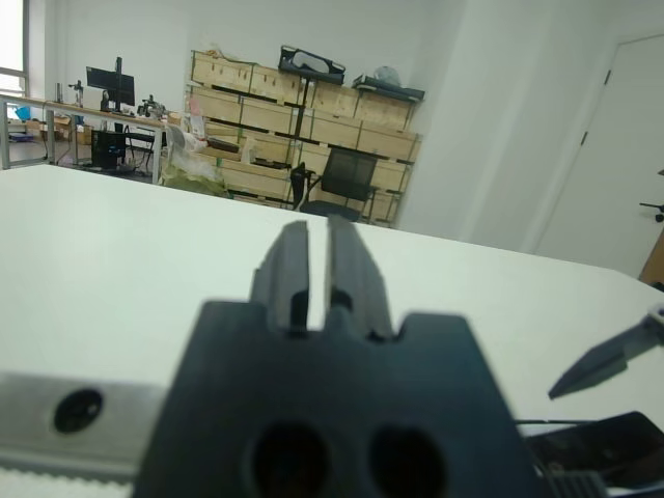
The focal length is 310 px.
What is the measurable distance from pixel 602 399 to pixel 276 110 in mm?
2999

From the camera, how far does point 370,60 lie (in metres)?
2.970

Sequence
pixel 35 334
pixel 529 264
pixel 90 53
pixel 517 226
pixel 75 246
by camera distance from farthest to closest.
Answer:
pixel 90 53, pixel 517 226, pixel 529 264, pixel 75 246, pixel 35 334

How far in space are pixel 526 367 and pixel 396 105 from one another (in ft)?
9.956

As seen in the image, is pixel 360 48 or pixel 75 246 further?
pixel 360 48

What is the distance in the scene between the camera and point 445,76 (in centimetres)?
235.9

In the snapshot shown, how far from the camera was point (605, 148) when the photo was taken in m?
2.042

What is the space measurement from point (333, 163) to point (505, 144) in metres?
1.380

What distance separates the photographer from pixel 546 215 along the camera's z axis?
8.178 feet

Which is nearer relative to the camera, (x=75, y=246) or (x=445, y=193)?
(x=75, y=246)

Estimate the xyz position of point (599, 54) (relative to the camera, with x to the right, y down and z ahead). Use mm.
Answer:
(2130, -1465, 2191)

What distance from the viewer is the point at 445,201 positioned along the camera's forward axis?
2627mm

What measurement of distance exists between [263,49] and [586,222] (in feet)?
10.141

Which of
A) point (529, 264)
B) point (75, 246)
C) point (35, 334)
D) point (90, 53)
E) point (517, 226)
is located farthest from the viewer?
point (90, 53)

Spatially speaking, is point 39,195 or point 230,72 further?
point 230,72

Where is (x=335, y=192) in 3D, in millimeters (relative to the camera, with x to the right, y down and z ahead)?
(188, -499, 2623)

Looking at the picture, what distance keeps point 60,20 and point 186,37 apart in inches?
59.47

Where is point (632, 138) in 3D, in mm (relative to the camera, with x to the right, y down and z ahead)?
(2005, -706, 1859)

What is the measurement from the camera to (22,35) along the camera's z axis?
3411mm

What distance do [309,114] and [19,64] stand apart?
11.963 feet

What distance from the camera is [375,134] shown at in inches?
107.84

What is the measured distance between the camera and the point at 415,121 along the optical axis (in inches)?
109.12

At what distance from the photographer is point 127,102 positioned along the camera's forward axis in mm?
3144
